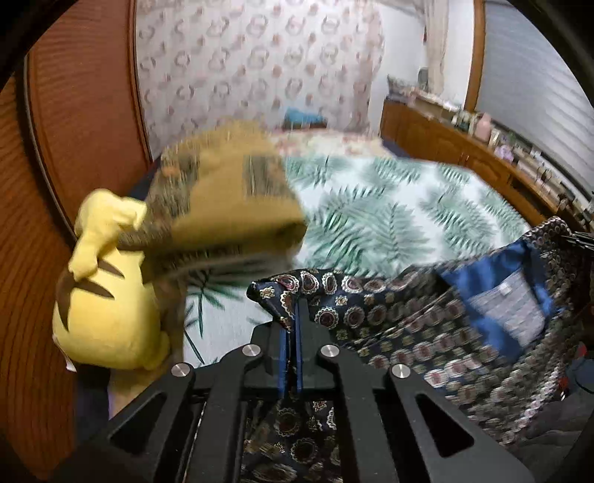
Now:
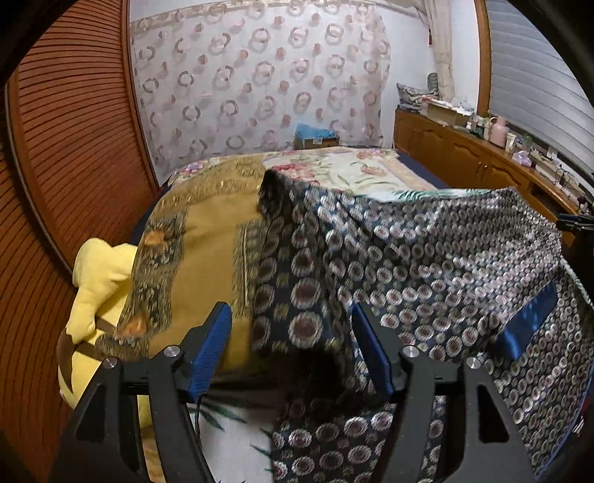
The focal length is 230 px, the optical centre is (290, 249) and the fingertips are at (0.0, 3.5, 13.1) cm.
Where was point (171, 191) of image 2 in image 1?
[183, 142]
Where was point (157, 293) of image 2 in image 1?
[177, 200]
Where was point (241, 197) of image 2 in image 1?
[245, 143]
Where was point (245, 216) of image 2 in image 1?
[250, 152]
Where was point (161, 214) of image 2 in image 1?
[176, 156]
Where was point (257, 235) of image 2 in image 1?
[261, 160]
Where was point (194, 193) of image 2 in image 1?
[205, 140]
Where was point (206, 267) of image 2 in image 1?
[219, 181]
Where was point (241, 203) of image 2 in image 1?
[245, 146]
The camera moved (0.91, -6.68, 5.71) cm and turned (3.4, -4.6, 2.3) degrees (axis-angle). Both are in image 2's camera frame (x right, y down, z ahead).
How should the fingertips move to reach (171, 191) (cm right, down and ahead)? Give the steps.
In image 1: (183, 142)
Lens distortion: too large to triangulate
Estimated depth ≈ 27.1 cm
Right of the camera ≈ -15.9 cm
Down from the camera ≈ -7.7 cm
Offset = (right, down, depth) − fingertips = (-15.9, -7.7, 27.1) − (0.0, 3.5, 13.1) = (-15.9, -11.2, 14.0) cm
Is that point where the fingertips would close? no
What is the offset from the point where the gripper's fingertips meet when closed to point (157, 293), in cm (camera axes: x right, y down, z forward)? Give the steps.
In image 1: (177, 200)
Lens distortion: too large to triangulate
Estimated depth ≈ 16.0 cm
Right of the camera ≈ -10.7 cm
Down from the camera ≈ 3.5 cm
Offset = (right, down, depth) − fingertips = (-10.7, 3.5, 16.0) − (0.0, 3.5, 13.1) = (-10.7, 0.0, 2.9) cm
Is that point where the fingertips would close? no
